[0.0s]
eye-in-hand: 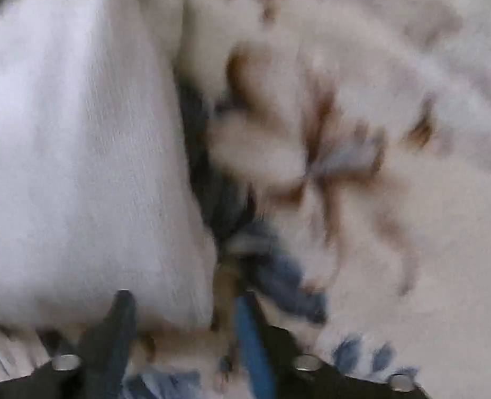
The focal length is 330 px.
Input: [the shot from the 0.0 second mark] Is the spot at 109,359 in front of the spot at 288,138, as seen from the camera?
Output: yes
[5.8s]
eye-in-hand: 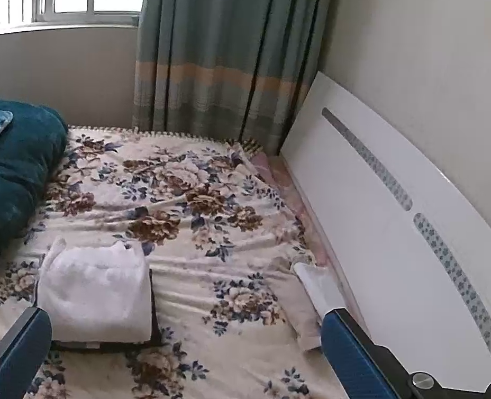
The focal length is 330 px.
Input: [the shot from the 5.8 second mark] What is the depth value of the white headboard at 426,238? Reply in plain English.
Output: The white headboard at 426,238 is at a depth of 34.6 inches.
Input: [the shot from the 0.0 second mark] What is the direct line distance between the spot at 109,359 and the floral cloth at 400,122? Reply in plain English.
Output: distance from the spot at 109,359 to the floral cloth at 400,122 is roughly 6.2 inches
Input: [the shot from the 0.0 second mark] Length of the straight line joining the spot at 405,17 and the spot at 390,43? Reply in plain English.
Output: In the real scene, the spot at 405,17 and the spot at 390,43 are separated by 0.8 inches, point to point.
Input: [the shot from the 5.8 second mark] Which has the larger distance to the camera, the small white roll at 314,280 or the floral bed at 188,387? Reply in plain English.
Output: Of the small white roll at 314,280 and the floral bed at 188,387, the one with the larger depth is the small white roll.
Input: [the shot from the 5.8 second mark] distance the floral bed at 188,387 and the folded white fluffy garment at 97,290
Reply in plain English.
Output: The segment joining the floral bed at 188,387 and the folded white fluffy garment at 97,290 has a length of 13.0 inches.
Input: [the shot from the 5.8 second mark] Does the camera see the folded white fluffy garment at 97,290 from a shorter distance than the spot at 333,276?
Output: yes
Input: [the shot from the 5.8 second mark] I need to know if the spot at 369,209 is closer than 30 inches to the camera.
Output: no
